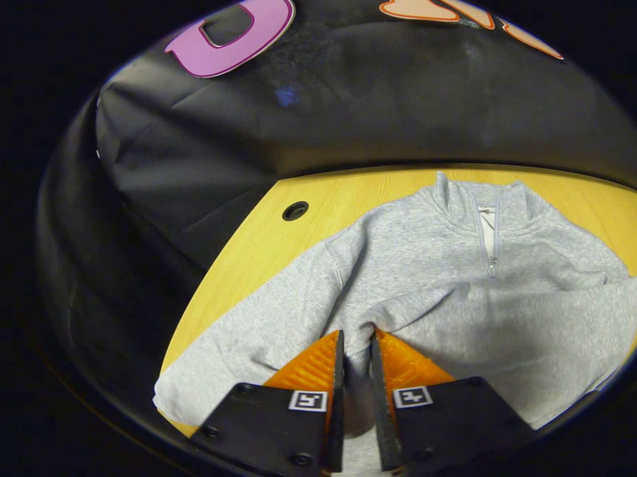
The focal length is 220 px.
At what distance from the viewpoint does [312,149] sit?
0.385 meters

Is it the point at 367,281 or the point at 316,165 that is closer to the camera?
the point at 367,281

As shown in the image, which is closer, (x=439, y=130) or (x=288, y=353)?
(x=288, y=353)

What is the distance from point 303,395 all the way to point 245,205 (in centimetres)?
53.3

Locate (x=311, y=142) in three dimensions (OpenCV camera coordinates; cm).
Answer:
(-2.0, -20.7, 36.9)

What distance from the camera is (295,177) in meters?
0.490

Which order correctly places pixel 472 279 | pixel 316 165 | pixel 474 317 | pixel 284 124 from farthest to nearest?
pixel 316 165 → pixel 284 124 → pixel 472 279 → pixel 474 317

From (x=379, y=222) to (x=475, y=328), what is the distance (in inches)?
7.34

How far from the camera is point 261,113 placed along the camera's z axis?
318 millimetres

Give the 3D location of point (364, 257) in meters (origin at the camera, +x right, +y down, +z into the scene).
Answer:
(0.055, 0.026, 0.251)

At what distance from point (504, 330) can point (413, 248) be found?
14.7 centimetres

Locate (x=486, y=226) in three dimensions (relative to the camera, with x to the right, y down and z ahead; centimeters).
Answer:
(19.8, -1.9, 19.6)

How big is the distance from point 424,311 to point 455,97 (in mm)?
338

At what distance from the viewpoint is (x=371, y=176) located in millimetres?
382

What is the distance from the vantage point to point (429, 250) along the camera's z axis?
21.7cm

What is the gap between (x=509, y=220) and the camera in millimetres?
180

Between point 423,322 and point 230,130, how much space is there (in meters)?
0.468

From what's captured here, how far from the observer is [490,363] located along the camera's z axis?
0.101 m

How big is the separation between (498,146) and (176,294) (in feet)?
3.323

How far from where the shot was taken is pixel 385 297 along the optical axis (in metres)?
0.200

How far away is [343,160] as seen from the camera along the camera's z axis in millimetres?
394

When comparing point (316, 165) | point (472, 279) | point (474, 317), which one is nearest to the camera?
point (474, 317)

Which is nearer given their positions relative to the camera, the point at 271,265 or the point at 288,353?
the point at 288,353
